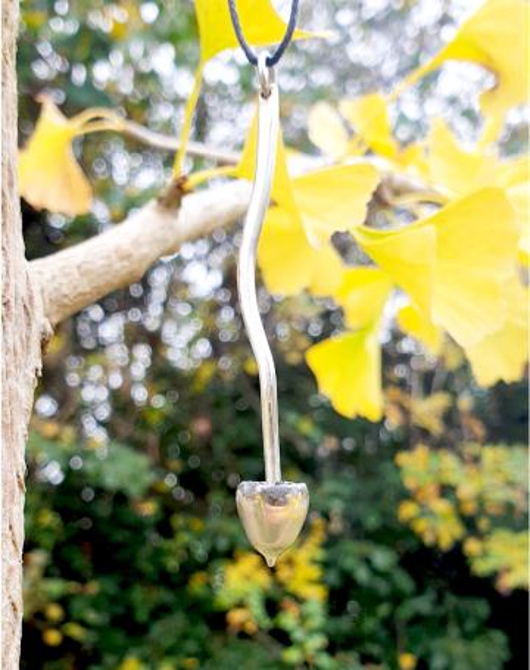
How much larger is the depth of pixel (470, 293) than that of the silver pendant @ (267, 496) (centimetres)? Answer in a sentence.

Depth-wise, pixel (470, 293) exceeds the silver pendant @ (267, 496) by 6.9 centimeters.

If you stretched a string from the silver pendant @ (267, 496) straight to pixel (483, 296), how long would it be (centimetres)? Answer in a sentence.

A straight line from the silver pendant @ (267, 496) to pixel (483, 296) would be 8.3 centimeters long.

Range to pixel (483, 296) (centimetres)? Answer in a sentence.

The range from the camera to pixel (483, 296) is 25.5 centimeters.

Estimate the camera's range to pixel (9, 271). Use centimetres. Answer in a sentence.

The depth of pixel (9, 271) is 20.2 centimeters.

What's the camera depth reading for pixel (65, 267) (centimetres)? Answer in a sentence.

Measured from the camera, pixel (65, 267) is 23.5 centimeters away.

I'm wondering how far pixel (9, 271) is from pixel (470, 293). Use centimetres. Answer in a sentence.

The straight-line distance between pixel (470, 293) and pixel (9, 271) is 9.2 centimeters.

